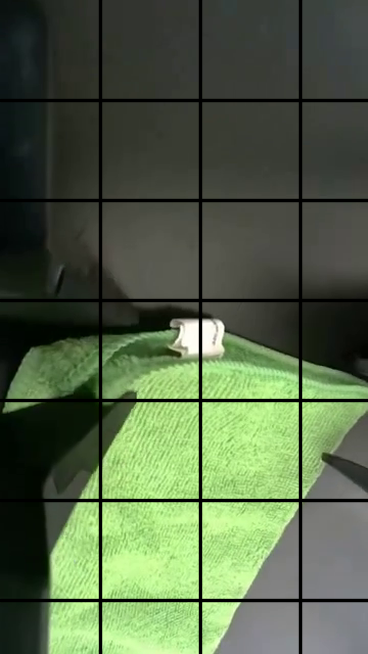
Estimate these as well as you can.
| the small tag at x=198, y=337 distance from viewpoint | 117 mm. |
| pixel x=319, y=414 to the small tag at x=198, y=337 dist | 79 mm. |
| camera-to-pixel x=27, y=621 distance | 34 mm. |
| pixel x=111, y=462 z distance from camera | 129 mm. |
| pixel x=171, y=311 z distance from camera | 115 mm. |
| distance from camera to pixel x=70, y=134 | 87 mm. |
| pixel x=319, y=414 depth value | 154 mm. |
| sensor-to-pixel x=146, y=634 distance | 166 mm. |
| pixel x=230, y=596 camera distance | 178 mm. |
